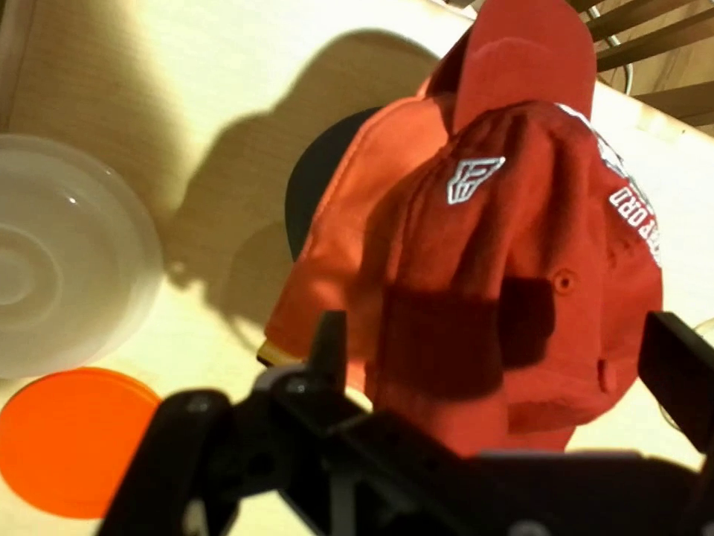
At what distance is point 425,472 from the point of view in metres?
0.082

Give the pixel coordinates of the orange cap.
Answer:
(349,238)

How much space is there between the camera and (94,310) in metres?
0.458

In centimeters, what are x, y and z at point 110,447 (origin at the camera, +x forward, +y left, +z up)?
(53.3, 23.3, -17.0)

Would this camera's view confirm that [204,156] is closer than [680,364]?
No

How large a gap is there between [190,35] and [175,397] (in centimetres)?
40.7

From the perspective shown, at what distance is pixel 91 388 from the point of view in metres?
0.513

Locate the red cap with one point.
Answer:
(517, 223)

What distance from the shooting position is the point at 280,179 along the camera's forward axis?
0.487m

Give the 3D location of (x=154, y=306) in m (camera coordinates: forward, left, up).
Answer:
(0.510, 0.184, -0.035)

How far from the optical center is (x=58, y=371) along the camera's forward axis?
0.503 metres

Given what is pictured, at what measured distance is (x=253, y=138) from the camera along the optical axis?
0.474 meters

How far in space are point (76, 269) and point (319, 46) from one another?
26.5 centimetres

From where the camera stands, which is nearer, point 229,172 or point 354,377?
point 354,377

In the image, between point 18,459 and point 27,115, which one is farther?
point 18,459

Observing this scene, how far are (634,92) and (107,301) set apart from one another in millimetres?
1315

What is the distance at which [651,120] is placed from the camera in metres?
0.511

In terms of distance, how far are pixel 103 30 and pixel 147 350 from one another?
10.77 inches

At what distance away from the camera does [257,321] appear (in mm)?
525
